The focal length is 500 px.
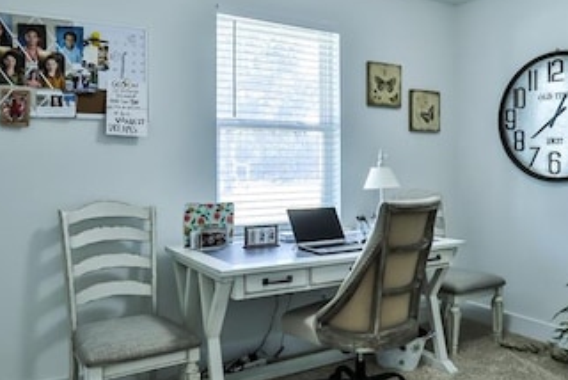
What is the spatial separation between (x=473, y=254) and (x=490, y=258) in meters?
0.16

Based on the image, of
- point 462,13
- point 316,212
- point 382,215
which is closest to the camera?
point 382,215

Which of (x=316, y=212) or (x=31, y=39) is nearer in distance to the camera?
(x=31, y=39)

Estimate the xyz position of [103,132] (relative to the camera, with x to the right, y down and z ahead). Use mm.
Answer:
(-913, -296, 2541)

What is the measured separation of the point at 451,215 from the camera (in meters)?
3.94

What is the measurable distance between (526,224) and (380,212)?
1.92 meters

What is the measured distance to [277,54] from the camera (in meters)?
3.09

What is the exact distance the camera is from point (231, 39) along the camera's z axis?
2918 mm

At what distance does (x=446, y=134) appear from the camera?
3.87 metres

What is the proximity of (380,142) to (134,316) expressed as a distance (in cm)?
199

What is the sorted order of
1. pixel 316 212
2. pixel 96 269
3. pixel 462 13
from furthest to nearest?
1. pixel 462 13
2. pixel 316 212
3. pixel 96 269

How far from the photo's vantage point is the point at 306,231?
9.23 ft

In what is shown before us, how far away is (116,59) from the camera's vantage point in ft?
8.34

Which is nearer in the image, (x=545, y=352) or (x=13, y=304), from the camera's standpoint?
(x=13, y=304)

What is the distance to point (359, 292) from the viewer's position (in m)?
2.18

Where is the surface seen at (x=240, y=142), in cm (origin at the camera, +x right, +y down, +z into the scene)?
(-26, -28, 299)

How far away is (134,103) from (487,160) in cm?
255

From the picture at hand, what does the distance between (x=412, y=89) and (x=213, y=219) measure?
6.04 feet

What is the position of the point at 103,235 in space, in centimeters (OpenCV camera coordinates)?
(-88, 22, 246)

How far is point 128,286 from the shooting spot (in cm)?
251

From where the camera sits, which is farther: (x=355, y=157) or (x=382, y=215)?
(x=355, y=157)

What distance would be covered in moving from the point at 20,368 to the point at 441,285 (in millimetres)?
2295

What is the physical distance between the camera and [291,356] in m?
3.04
